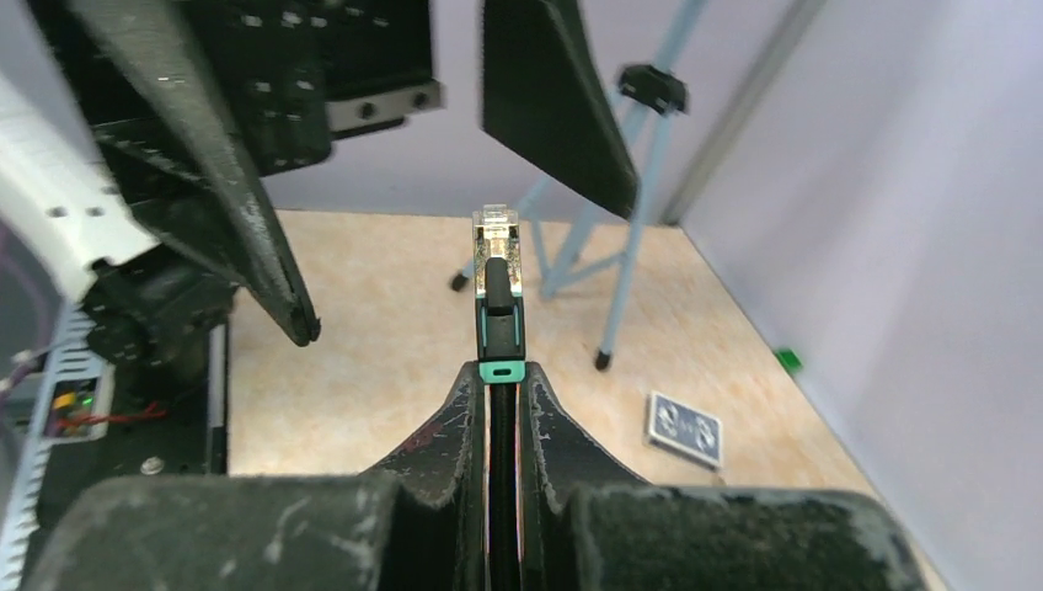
### Which side should I shove the dark playing card located at (685, 429) from, left or right, so it slides out of the frame across the more distant side edge?
Right.

### If I put my fingers on the left side of the plug, from the camera's view, are they between the plug and the dark playing card located at (685, 429)?
No.

### With two side-by-side cameras at this spot, which would have the smaller pixel offset between views: the plug or the dark playing card located at (685, 429)?
The dark playing card.

### If a grayscale depth render shows close things white and distant things black, which would be whiter, the plug or the dark playing card located at (685, 429)?
The plug.

